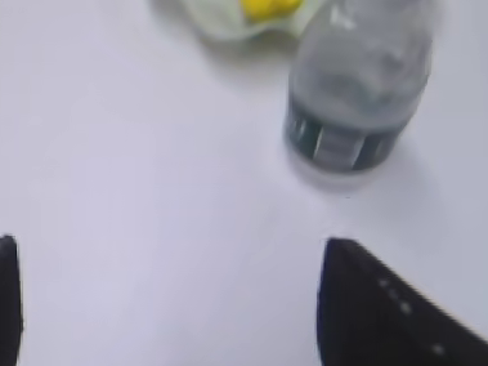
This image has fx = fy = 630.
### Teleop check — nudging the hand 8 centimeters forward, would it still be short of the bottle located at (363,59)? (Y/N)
Y.

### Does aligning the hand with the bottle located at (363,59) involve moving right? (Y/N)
Y.

